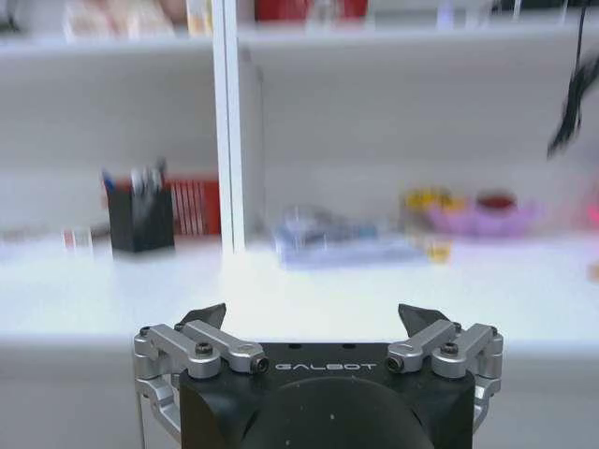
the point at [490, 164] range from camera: 31 in
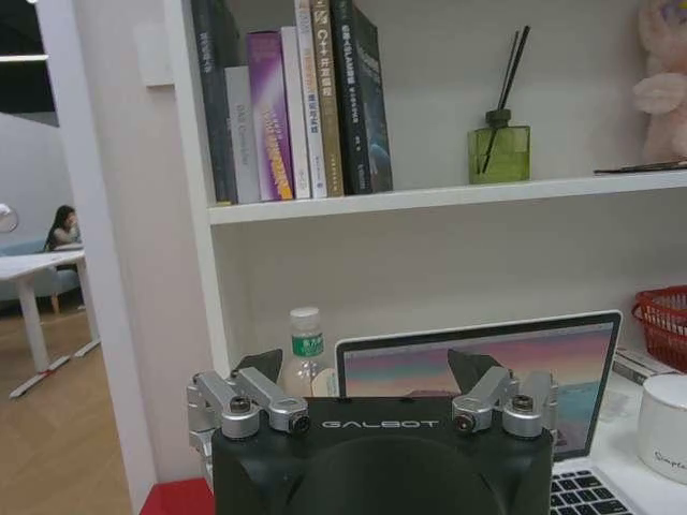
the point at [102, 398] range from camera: 92 in
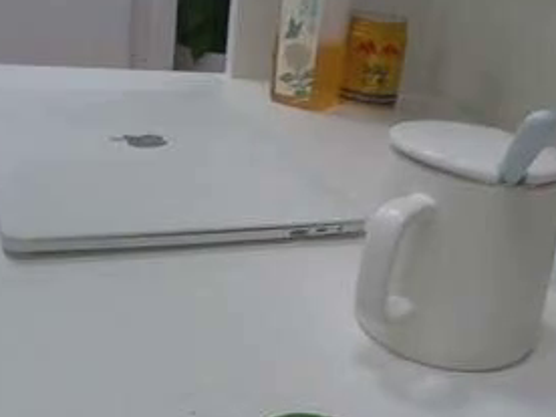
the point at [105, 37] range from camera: 85 in
